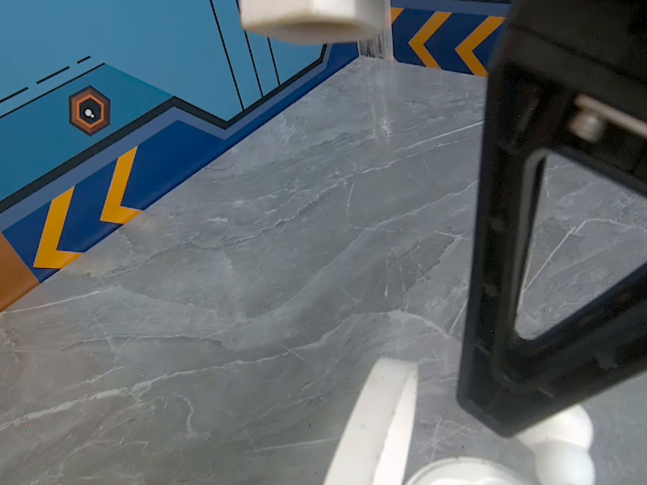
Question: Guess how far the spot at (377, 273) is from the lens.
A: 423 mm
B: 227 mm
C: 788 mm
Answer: A: 423 mm

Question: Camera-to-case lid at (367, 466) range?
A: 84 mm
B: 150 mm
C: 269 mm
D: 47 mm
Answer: A: 84 mm

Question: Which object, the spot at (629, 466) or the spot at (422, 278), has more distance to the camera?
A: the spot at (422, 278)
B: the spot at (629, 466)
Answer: A: the spot at (422, 278)

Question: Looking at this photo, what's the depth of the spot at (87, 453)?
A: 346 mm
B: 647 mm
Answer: A: 346 mm

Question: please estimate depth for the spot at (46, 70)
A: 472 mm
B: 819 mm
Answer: A: 472 mm

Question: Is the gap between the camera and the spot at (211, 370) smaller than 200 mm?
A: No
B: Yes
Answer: A: No

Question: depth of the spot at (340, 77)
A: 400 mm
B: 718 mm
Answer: B: 718 mm

